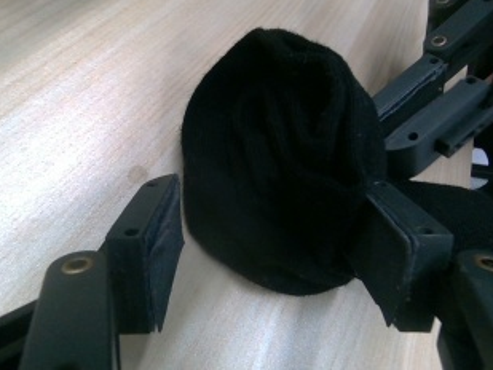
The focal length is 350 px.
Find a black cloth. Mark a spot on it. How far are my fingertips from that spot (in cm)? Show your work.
Where the fingertips would meet: pixel (259, 201), depth ≈ 11.4 cm
Black cloth: pixel (284, 158), depth ≈ 8.4 cm
Forward = object depth − fingertip depth = 8.4 − 11.4 = -3.0 cm
Right of the fingertips ≈ 0.4 cm
Down from the fingertips ≈ -1.2 cm
Distance = √(forward² + right² + down²) = √((-3.0)² + 0.4² + (-1.2)²) = 3.3 cm
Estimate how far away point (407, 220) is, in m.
0.07
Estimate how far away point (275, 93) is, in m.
0.09
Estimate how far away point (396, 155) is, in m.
0.11
